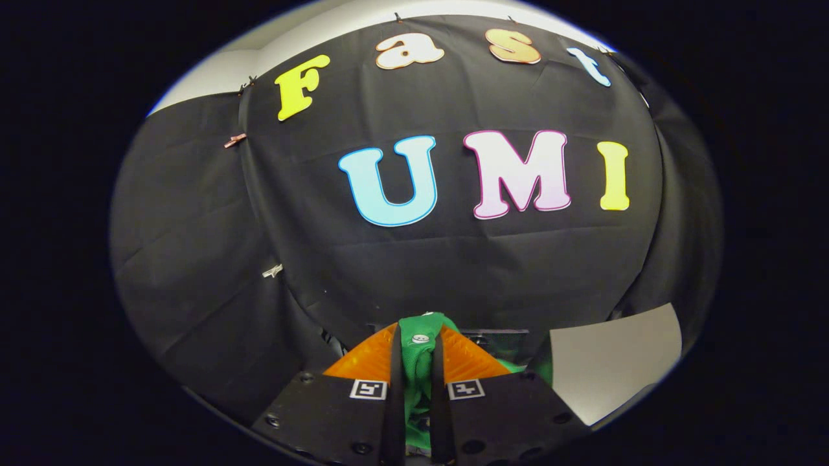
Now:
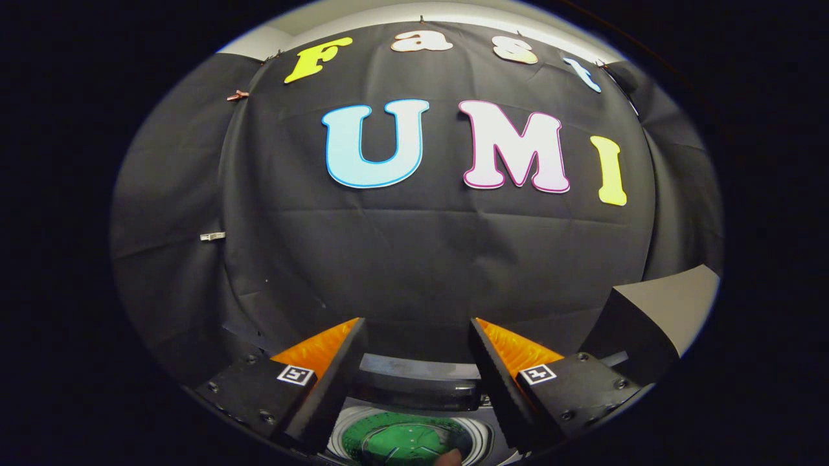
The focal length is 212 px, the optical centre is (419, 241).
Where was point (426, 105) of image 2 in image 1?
[432, 141]
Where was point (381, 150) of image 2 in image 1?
[401, 192]
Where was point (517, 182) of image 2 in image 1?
[520, 207]
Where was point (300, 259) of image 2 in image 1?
[355, 278]
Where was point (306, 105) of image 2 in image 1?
[315, 148]
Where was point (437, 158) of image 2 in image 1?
[449, 192]
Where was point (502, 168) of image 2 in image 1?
[507, 198]
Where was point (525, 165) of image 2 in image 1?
[528, 191]
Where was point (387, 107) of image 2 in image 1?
[396, 148]
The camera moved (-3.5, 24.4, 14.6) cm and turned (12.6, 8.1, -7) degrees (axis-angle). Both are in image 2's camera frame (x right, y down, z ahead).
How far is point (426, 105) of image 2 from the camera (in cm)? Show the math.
Same point in image 1: (432, 141)
Lens distortion: too large to triangulate
Estimated depth ≈ 50.2 cm
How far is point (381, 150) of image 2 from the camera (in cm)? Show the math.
Same point in image 1: (401, 192)
Lens distortion: too large to triangulate
Estimated depth ≈ 53.3 cm
